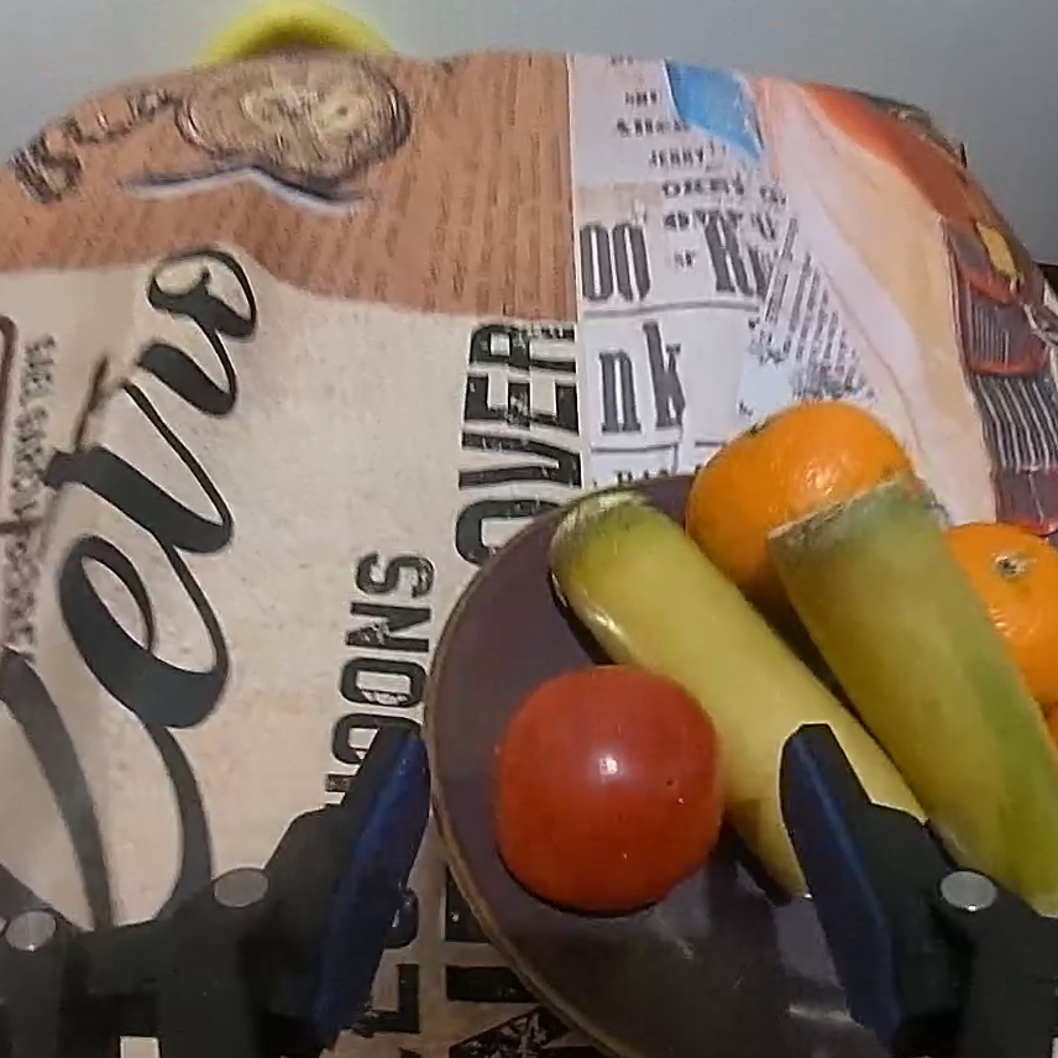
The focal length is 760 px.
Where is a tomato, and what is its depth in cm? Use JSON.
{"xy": [609, 796], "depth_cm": 13.0}
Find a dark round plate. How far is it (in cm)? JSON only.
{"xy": [713, 991], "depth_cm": 13.6}
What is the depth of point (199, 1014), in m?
0.054
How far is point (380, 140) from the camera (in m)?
0.337
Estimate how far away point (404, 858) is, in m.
0.097
